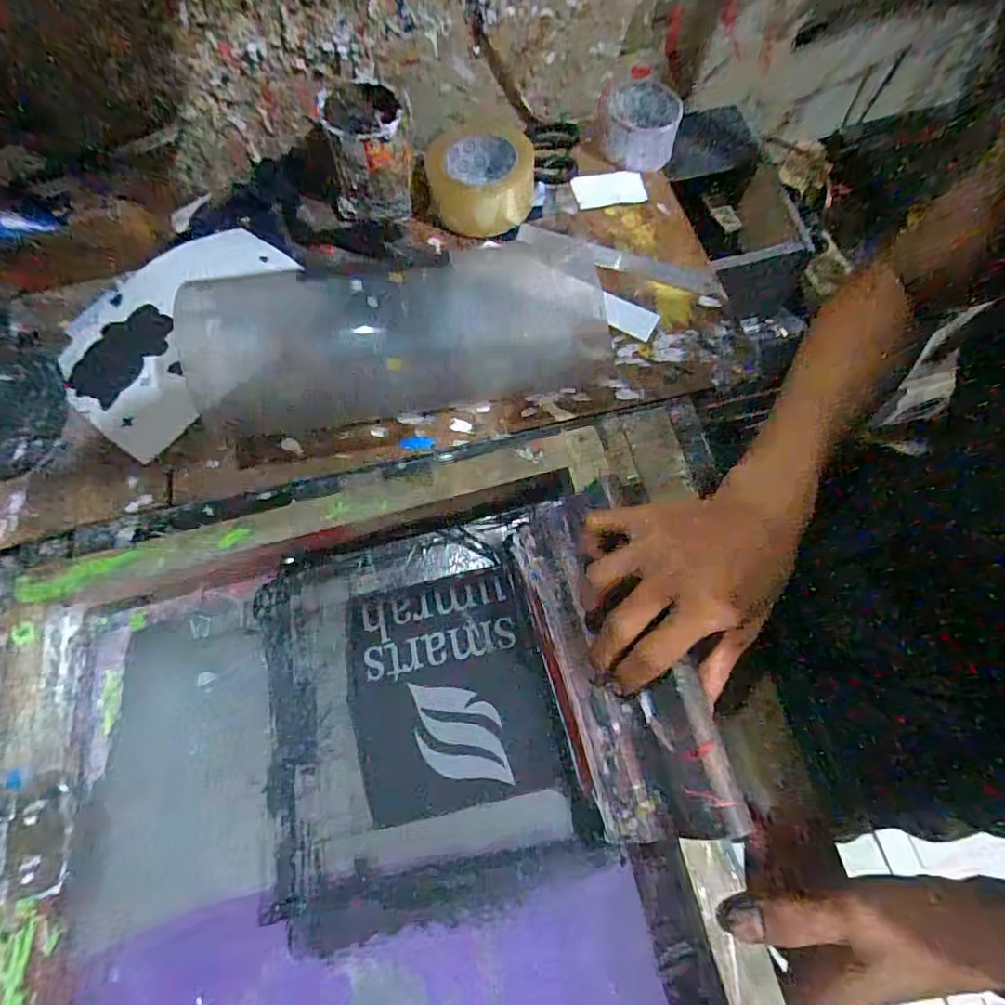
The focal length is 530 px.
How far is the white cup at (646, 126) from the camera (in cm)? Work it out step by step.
Opposite edges: (641, 78), (641, 174)
Physical size ≈ 11.1 cm
Size in the image = 174 - 78 = 96 px
Distance = focal length · physical size / size in the image = 530 · 11.1 / 96 = 61.3 cm
